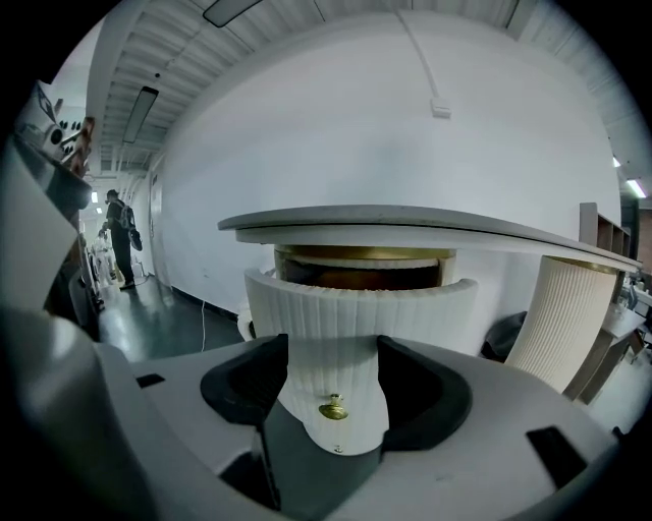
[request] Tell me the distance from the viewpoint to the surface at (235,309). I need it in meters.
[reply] 1.090
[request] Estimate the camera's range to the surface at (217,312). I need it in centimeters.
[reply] 121.8
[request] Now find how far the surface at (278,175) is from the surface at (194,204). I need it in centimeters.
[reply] 99.2
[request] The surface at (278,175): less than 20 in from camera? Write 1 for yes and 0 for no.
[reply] 0
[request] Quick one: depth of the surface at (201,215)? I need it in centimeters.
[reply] 105.5
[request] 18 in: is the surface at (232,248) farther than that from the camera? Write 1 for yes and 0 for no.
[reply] 1
